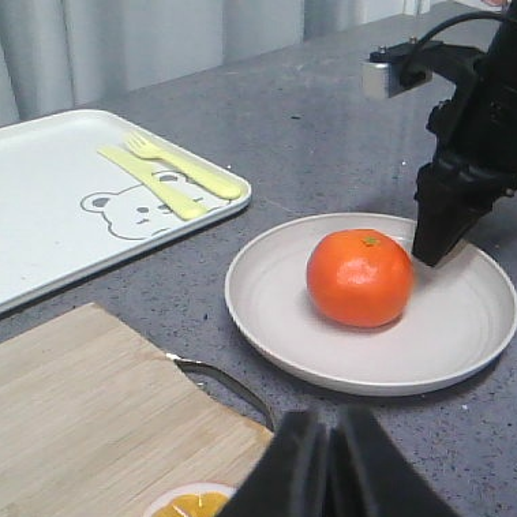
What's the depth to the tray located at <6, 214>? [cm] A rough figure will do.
approx. 55 cm
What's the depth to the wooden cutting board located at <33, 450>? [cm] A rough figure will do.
approx. 34 cm
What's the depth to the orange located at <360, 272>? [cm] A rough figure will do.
approx. 43 cm
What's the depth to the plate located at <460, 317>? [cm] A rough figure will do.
approx. 47 cm
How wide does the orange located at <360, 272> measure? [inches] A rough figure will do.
approx. 3 in
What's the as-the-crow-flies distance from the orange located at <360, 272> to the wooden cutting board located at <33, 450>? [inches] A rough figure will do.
approx. 8 in
